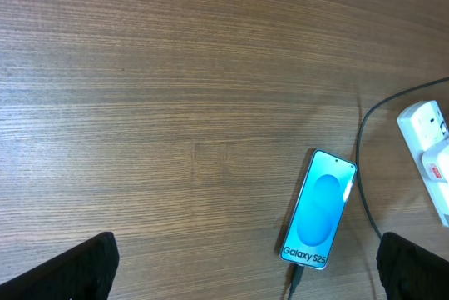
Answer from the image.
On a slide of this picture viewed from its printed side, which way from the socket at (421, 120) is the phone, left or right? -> left
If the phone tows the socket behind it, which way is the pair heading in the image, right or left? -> left
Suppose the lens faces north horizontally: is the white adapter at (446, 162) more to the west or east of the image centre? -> east
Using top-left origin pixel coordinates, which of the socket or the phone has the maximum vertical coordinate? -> the phone
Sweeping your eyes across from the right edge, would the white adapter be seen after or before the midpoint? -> before
